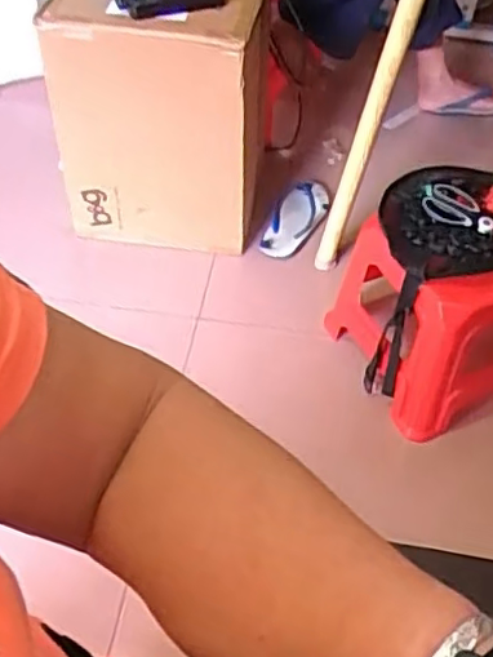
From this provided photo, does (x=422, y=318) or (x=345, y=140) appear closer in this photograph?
(x=422, y=318)

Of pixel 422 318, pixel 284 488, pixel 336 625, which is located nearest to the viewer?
pixel 336 625

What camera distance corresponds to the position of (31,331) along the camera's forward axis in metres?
0.314

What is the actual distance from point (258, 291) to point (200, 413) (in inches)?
47.89

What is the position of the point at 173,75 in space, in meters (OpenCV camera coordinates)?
(-0.122, -0.423, 1.317)

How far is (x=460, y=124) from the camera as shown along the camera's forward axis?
75.83 inches

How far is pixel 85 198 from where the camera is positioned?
1.555 m

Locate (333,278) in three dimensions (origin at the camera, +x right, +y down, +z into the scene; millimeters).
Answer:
(175, -101, 1581)

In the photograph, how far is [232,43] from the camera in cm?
125.3

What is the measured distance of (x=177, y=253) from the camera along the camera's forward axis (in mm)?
1639

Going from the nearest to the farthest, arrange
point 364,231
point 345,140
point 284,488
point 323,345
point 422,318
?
point 284,488 → point 422,318 → point 364,231 → point 323,345 → point 345,140

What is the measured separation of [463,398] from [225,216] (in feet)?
1.909

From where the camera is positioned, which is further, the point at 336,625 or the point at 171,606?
the point at 171,606

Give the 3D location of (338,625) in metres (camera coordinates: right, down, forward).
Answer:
(0.033, 0.104, 0.280)

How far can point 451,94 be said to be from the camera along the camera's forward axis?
1.879 metres

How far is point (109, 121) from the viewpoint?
4.698 feet

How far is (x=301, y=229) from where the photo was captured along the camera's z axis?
163.0 centimetres

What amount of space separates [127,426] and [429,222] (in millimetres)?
985

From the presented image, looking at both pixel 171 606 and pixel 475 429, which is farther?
pixel 475 429

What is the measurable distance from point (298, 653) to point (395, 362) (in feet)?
3.366

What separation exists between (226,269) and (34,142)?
687 mm

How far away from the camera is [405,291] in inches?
46.82

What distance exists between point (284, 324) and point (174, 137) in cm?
40.3
